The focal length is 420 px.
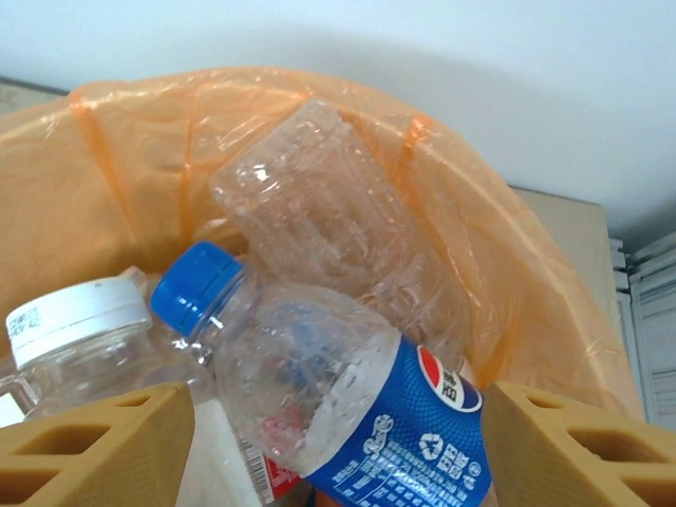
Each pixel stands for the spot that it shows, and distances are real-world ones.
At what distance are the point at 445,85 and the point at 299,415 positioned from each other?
1.346 feet

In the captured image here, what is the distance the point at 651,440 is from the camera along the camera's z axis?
6.6 centimetres

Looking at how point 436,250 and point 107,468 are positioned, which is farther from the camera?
point 436,250

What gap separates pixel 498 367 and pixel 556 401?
12.5 centimetres

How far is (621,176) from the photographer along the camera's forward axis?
51.5 cm

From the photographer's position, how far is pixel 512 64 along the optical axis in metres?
0.405

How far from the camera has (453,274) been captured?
19.9cm

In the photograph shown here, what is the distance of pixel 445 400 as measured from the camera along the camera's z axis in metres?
0.124

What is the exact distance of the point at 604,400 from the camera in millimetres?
138

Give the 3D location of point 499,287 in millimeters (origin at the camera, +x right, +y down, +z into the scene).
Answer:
(72, 16, 182)

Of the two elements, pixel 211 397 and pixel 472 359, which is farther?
pixel 472 359

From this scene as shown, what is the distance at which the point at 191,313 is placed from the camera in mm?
130

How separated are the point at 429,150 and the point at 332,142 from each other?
0.134ft

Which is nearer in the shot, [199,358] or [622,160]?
[199,358]

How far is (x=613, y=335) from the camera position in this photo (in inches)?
5.55

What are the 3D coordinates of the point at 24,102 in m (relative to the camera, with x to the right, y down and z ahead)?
(-0.381, -0.181, 0.505)

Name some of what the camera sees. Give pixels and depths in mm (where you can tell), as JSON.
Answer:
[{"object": "crushed bottle", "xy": [318, 211]}, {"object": "ridged blue cap", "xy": [195, 287], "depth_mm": 128}, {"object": "blue-label bottle", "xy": [359, 401], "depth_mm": 117}]

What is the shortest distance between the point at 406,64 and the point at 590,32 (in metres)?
0.164
